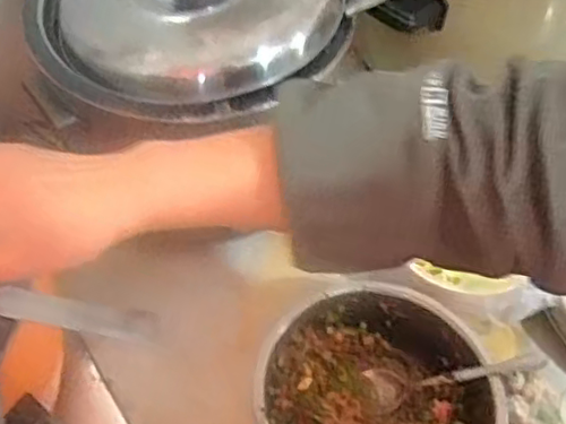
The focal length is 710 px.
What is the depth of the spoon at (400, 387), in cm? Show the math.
Opposite edges: (363, 379), (546, 363)
Real size across the line of sight ≈ 16.4 cm
Size in pixels = √((546 - 363)² + (379 - 363)²) = 184 px
Distance = focal length × real size / size in pixels = 710 × 16.4 / 184 = 63.3 cm
